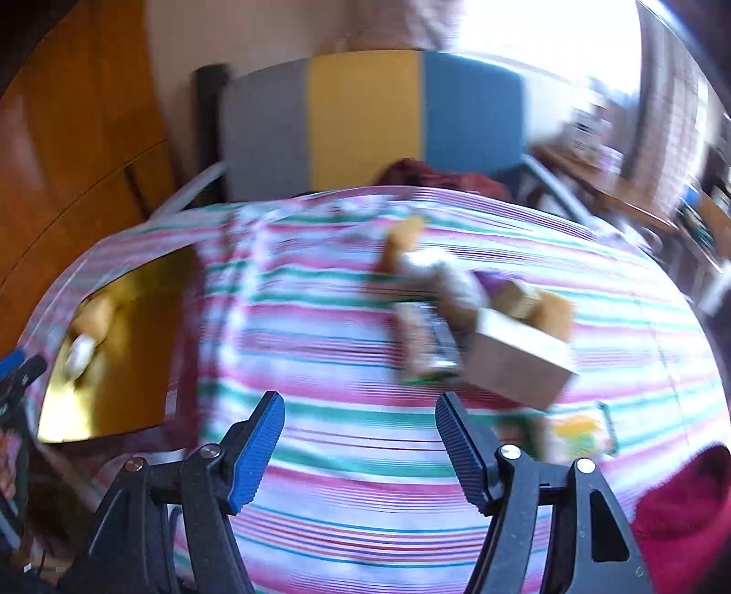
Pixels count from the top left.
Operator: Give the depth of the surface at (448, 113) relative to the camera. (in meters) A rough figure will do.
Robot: About 0.69m.
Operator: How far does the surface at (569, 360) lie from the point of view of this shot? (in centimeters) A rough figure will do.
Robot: It's roughly 19cm from the lens.
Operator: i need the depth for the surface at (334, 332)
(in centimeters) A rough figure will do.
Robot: About 30cm.
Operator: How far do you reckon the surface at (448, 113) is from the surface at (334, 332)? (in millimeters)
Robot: The distance is about 846mm.
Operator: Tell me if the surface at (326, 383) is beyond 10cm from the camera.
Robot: yep
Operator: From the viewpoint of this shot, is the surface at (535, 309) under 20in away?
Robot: yep
